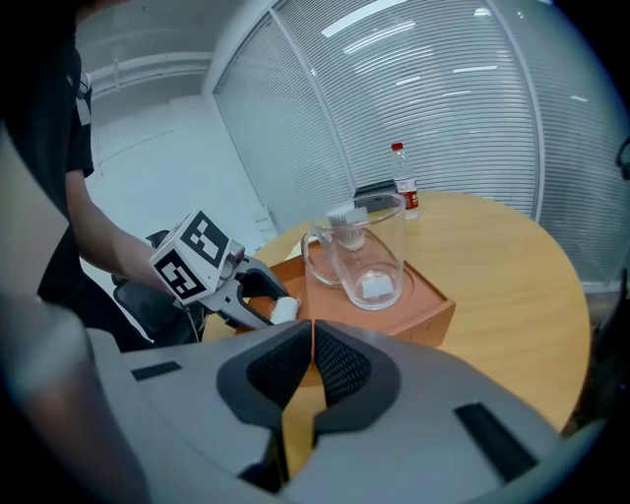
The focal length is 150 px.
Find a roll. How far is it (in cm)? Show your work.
Location: (285, 309)
Edges: (273, 308), (297, 315)
Size in the image = √((297 - 273)² + (315 - 308)²) = 25 px
Real size ≈ 4.1 cm
Distance = focal length × real size / size in the image = 150 × 4.1 / 25 = 24.6 cm
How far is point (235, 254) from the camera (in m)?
0.179
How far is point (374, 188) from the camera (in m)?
0.645
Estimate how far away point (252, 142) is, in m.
1.161
